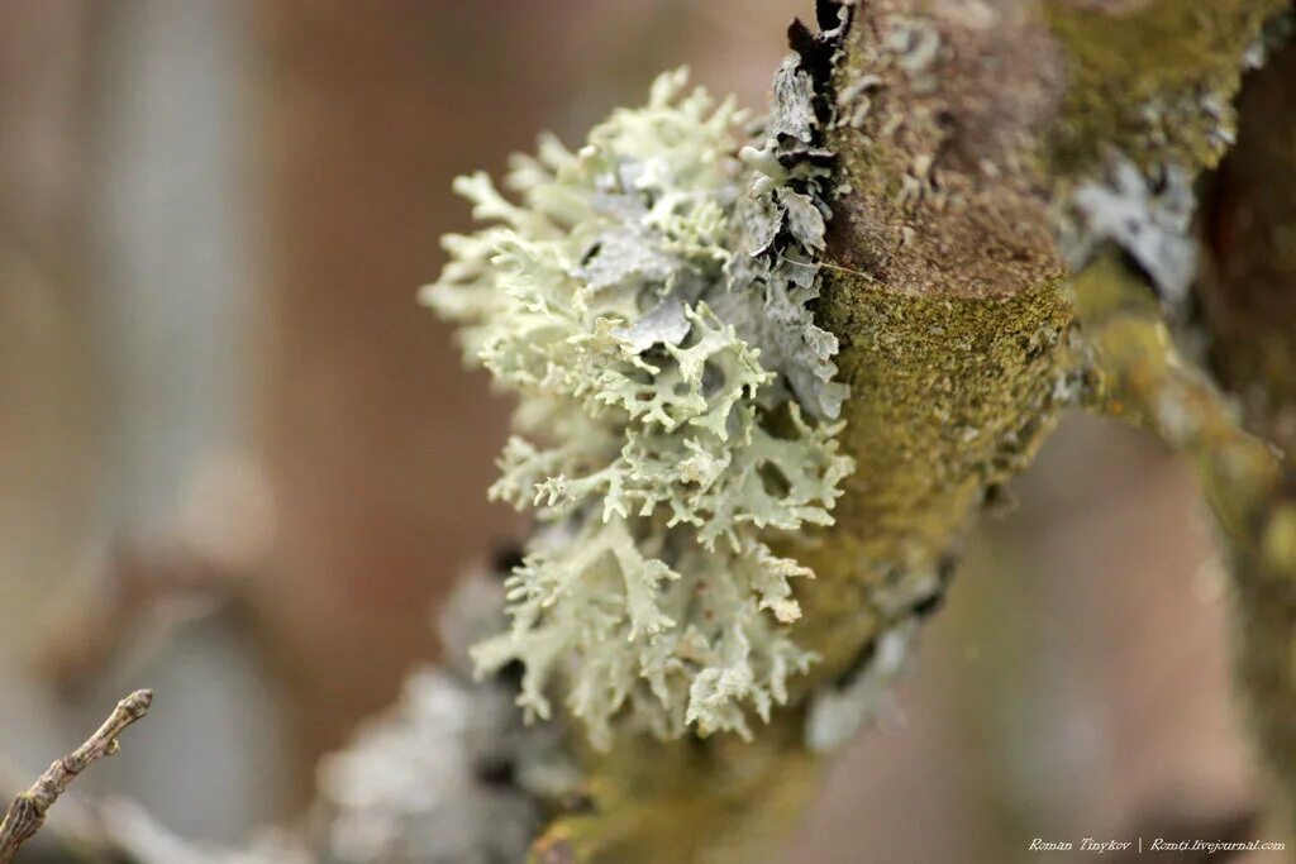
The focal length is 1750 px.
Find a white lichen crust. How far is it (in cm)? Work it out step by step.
Pixel: (657, 410)
Opposite edges: (652, 89), (662, 736)
Size in pixels = √((662 − 652)² + (736 − 89)²) = 647 px
Real size ≈ 5.8 cm
Distance = focal length × real size / size in pixels = 1750 × 5.8 / 647 = 15.7 cm
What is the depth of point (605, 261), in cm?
15.6
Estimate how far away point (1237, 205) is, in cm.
18.9
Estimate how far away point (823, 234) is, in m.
0.142
